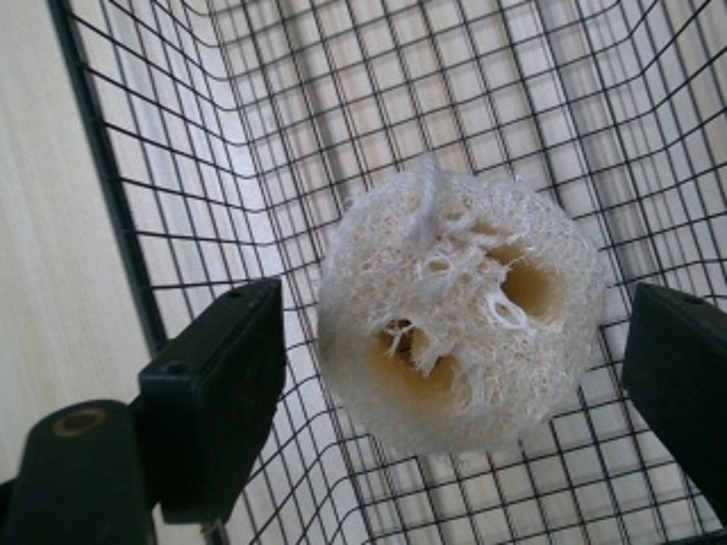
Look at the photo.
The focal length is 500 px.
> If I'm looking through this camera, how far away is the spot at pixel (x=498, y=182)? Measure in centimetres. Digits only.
9.2
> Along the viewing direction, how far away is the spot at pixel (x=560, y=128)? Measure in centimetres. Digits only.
16.9
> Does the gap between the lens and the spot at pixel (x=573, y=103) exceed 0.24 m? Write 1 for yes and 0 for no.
0
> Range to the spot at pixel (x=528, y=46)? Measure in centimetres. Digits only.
17.1
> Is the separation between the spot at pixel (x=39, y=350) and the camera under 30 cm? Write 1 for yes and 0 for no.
1
